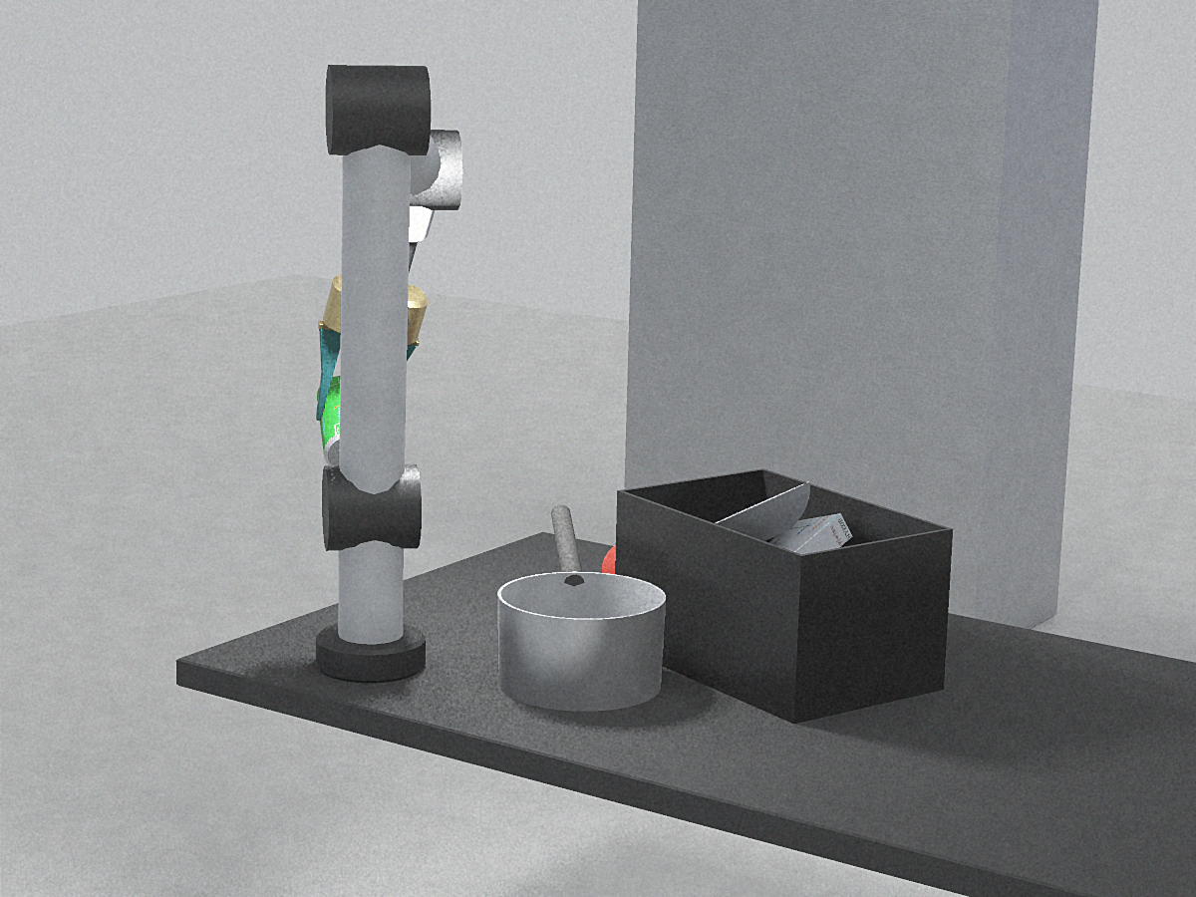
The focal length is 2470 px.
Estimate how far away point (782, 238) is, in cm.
468.6
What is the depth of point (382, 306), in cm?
241.2
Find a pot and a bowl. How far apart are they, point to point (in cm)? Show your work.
Pot: pixel (579, 647), depth ≈ 241.6 cm
Bowl: pixel (770, 514), depth ≈ 250.7 cm
Offset in the image plane ≈ 23.2 cm
Depth offset = 250.7 − 241.6 = 9.1 cm
Distance = √(offset in the image plane² + depth offset²) = √(23.2² + 9.1²) = 24.9 cm
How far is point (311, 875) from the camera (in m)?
3.56
